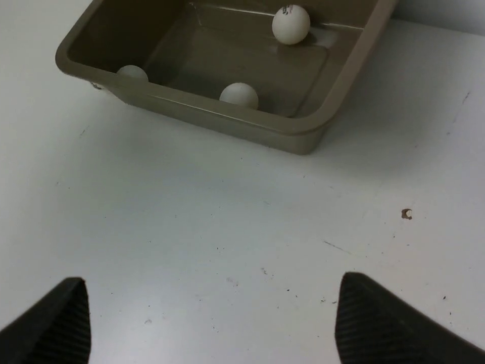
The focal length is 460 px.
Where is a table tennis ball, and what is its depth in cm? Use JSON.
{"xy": [291, 21], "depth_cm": 48.7}
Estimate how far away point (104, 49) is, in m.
0.520
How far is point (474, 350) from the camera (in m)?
0.080
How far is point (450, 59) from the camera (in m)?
0.455
